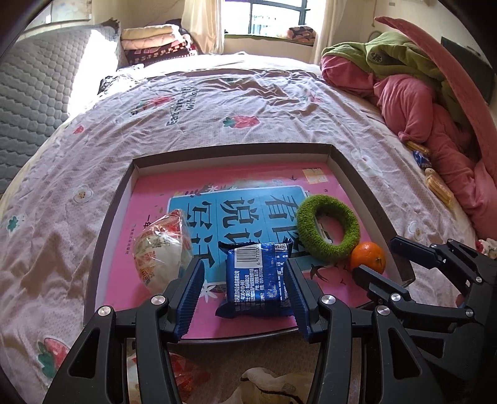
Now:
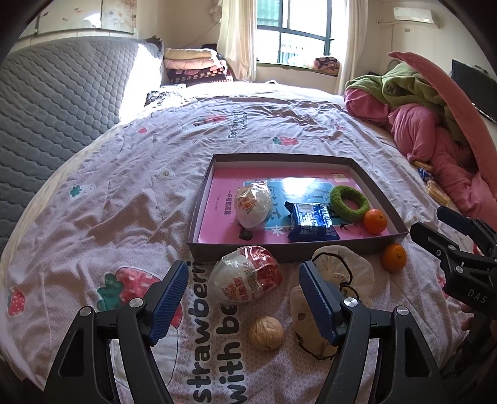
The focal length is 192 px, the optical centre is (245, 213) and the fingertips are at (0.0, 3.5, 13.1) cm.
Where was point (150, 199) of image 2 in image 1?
[62, 239]
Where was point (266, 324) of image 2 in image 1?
out of view
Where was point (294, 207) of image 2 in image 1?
[230, 256]
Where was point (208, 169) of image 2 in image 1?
[122, 185]
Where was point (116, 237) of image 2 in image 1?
[43, 289]
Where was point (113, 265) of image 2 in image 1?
[40, 332]
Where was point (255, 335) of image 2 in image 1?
out of view
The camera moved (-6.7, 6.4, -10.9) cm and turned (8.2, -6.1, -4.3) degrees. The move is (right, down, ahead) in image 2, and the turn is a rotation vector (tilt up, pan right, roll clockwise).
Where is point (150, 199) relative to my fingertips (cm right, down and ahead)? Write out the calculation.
In image 1: (62, 239)
Lens distortion: too large to triangulate
Estimated depth ≈ 29.1 cm
Right of the camera ≈ -15.8 cm
Down from the camera ≈ -2.2 cm
From the fingertips = (right, down, depth) - fingertips = (-15.8, -2.2, 29.1) - (0.0, 3.5, 13.1) = (-15.8, -5.7, 16.0) cm
If I closed now, would that point be between the fingertips? no
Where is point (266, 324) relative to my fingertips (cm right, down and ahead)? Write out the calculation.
In image 1: out of view, so can't triangulate
Estimated depth ≈ 15.2 cm
Right of the camera ≈ 1.9 cm
Down from the camera ≈ 10.1 cm
From the fingertips = (right, down, depth) - fingertips = (1.9, 10.1, 15.2) - (0.0, 3.5, 13.1) = (1.9, 6.6, 2.1) cm
If I closed now, would that point be between the fingertips? no
